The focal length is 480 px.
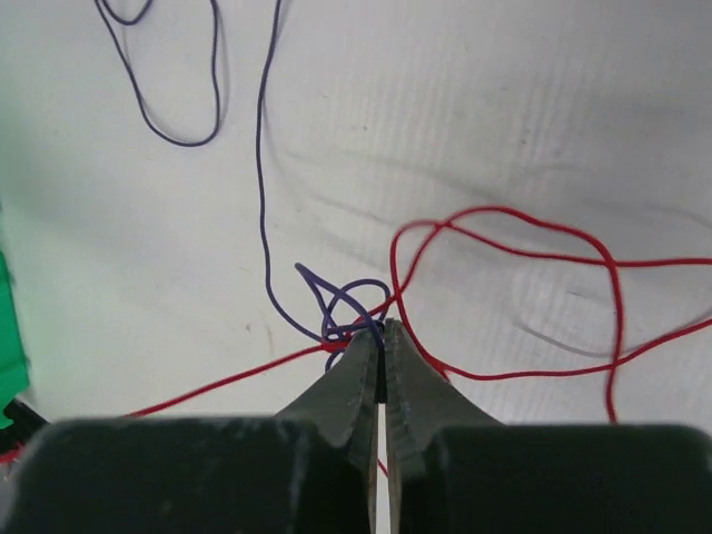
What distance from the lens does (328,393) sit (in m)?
0.089

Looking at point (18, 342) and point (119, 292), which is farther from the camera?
point (18, 342)

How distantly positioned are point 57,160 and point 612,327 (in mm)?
350

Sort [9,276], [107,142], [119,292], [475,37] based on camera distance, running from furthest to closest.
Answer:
1. [9,276]
2. [119,292]
3. [107,142]
4. [475,37]

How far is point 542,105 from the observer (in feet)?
0.531

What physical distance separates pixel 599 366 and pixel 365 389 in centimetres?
12.8

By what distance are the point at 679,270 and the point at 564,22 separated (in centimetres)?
9.0

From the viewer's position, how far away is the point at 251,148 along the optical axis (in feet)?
0.783

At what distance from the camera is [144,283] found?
0.325 metres

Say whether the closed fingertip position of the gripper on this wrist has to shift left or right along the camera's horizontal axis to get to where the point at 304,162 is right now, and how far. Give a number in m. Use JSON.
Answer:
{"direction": "left", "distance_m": 0.032}

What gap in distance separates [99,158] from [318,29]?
18.3 cm

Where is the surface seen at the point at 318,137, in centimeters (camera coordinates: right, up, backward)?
(-1.6, 5.8, -21.6)

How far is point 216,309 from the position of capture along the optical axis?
29.4cm

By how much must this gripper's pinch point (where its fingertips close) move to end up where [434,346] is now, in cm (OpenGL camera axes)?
(2.8, -1.7, -6.8)

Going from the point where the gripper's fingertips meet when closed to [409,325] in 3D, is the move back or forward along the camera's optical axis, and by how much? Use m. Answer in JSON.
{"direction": "forward", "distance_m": 0.072}

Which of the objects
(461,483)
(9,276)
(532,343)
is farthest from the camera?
(9,276)

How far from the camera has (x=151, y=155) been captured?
0.281m

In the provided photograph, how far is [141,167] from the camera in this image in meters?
0.289

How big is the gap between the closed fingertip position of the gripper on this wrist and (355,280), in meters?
0.082

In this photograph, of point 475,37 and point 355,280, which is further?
point 355,280

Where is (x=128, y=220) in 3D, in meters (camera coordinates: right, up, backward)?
(-0.143, 0.029, -0.313)

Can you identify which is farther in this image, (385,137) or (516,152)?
(385,137)

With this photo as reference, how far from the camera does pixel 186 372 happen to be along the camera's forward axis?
33.3 cm

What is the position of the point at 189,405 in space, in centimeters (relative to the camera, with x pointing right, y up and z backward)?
(-11.6, -9.8, -34.4)

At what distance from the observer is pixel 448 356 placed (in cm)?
21.5

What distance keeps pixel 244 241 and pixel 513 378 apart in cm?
15.4

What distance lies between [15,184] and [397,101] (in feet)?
1.083
